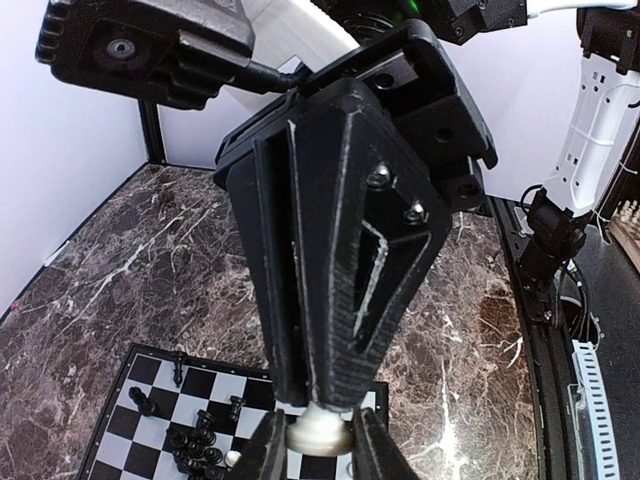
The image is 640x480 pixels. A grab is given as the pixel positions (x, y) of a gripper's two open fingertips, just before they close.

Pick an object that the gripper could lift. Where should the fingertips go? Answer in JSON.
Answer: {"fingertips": [[220, 400], [250, 417]]}

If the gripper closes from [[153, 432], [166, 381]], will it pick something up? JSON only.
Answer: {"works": false, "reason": "misses"}

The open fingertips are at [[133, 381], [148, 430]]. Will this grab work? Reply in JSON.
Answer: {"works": true}

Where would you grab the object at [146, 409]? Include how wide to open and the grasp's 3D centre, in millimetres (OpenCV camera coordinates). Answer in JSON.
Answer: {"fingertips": [[131, 416], [159, 391]], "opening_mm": 39, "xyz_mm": [-162, 158, 282]}

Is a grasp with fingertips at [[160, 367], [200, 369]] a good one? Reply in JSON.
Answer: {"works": true}

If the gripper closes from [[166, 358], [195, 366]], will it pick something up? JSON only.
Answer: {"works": true}

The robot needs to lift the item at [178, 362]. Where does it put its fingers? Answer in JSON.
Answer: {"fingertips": [[153, 358], [207, 371]]}

